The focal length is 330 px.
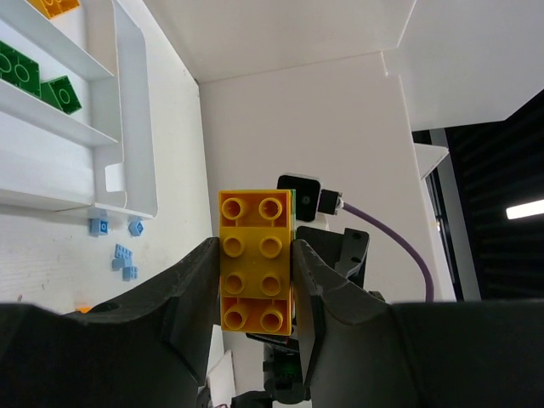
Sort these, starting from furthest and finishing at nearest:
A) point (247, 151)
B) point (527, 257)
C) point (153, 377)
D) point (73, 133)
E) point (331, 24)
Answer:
point (527, 257) > point (247, 151) > point (331, 24) > point (73, 133) > point (153, 377)

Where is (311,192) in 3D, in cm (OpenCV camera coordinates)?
(3.6, -1.5, 31.7)

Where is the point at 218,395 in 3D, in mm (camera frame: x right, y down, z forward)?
(-115, 387, 683)

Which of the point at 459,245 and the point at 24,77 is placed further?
the point at 459,245

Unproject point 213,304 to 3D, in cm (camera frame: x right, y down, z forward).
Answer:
(-2.3, 3.7, 12.9)

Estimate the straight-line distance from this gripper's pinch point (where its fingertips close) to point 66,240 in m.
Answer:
0.257

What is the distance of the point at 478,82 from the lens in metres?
1.112

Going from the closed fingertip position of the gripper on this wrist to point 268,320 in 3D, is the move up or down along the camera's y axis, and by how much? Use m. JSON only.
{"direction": "down", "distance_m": 0.031}

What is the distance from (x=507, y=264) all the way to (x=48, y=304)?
3949 millimetres

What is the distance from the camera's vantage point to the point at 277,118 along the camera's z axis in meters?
0.894

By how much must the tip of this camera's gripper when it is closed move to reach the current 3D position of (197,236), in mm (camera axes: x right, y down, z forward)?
(-158, 44, 566)

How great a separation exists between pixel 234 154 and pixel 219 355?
0.500 m

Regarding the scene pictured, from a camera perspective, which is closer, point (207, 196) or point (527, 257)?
point (207, 196)

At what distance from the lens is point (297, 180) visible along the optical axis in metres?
0.319

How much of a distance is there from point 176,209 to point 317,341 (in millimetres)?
570

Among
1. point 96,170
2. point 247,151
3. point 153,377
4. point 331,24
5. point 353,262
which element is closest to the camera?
point 153,377

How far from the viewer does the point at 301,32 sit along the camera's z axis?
2.543ft

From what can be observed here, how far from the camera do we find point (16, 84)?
0.828ft

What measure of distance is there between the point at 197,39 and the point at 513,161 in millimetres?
3248

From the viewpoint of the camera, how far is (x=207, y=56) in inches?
32.28

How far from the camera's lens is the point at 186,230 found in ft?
2.129

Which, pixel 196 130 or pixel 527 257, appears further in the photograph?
pixel 527 257

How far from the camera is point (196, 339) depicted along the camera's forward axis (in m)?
0.099

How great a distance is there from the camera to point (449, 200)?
373.5 cm

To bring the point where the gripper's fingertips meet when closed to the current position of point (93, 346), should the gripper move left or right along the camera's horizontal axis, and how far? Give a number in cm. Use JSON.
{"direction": "left", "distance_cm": 2.0}

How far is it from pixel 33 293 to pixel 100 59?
10.54 inches

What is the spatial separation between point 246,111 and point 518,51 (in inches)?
32.16
